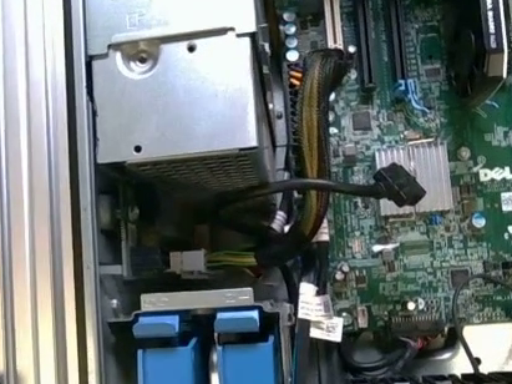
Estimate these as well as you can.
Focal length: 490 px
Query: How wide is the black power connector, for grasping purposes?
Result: 2.5 cm
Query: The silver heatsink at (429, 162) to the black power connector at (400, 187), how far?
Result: 7.5 cm
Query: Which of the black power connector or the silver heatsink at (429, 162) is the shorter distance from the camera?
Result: the black power connector
